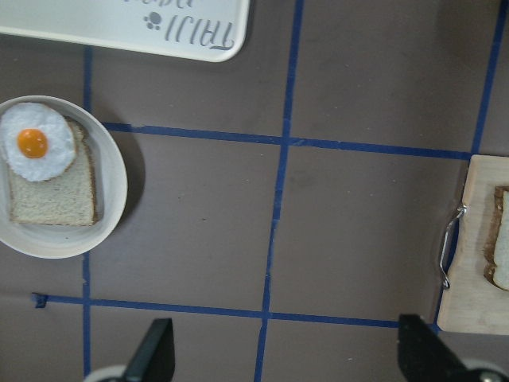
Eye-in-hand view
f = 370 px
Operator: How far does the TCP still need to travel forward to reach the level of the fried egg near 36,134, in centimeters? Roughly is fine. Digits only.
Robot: 28
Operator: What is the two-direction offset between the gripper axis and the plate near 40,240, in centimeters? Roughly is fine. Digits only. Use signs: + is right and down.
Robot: -29, 4
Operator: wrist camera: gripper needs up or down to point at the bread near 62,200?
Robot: up
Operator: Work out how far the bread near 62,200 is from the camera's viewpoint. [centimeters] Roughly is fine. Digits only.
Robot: 46
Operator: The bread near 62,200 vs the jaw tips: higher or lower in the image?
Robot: higher
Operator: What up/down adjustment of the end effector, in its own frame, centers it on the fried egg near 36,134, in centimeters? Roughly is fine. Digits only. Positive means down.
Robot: -10
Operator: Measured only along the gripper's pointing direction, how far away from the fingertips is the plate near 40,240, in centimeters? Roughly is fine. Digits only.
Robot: 32
